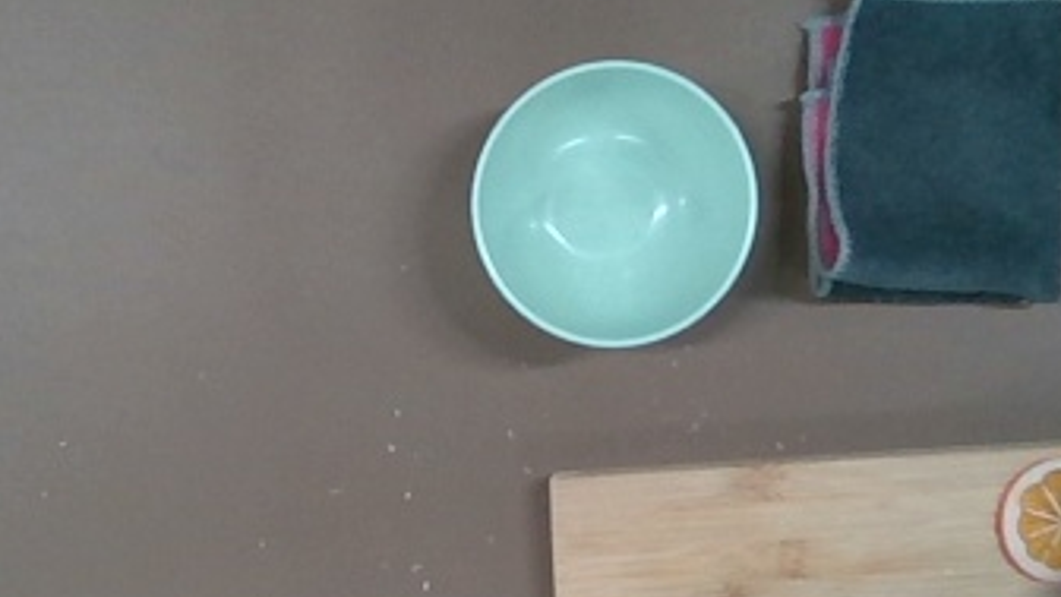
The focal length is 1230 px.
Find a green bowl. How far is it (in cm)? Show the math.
Position in the image: (611, 200)
Opposite edges: (472, 203), (756, 203)
Size in the image = 756 - 472 = 284 px
Real size ≈ 12.1 cm
Depth = focal length * real size / size in the image = 1230 * 12.1 / 284 = 52.4 cm
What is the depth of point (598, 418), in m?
0.58
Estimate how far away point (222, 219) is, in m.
0.58
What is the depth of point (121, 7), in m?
0.57
